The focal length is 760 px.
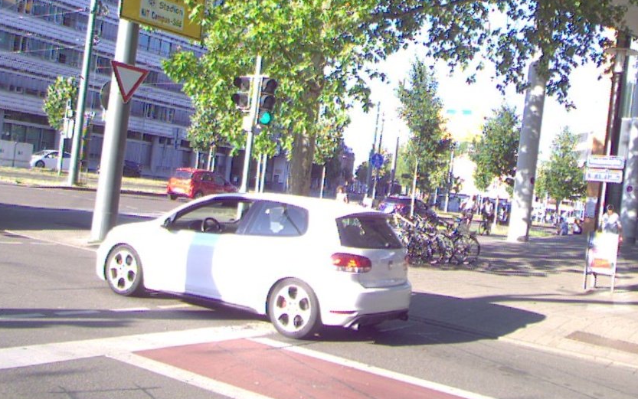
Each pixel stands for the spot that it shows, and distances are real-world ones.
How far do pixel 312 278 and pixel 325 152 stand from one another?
138 ft

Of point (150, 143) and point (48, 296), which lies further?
point (150, 143)

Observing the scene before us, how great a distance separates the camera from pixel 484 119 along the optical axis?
48097 mm

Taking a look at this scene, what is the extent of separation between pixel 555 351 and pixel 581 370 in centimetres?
91

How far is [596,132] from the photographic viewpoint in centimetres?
3889

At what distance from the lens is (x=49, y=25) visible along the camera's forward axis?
67920mm

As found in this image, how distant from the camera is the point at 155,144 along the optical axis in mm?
80513

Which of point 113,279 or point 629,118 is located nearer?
point 113,279

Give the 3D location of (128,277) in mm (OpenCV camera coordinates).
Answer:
(-2322, 917, 9334)

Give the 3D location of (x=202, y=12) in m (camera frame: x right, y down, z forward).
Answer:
(-2.43, -3.76, 15.93)

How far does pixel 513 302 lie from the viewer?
12225 mm

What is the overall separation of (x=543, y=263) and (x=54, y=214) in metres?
13.9

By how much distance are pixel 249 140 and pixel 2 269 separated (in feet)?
22.6

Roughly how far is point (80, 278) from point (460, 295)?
5854 millimetres

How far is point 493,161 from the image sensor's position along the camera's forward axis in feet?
147

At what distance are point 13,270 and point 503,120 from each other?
126 feet

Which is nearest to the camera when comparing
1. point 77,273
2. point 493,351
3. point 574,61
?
point 493,351

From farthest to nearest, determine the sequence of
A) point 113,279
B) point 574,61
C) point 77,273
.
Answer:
point 574,61, point 77,273, point 113,279

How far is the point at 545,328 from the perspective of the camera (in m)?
10.1

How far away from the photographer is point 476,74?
57.7 ft

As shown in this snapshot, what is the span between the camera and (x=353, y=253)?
309 inches

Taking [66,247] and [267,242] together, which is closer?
[267,242]

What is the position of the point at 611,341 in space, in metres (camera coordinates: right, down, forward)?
(3.84, 1.78, 9.75)
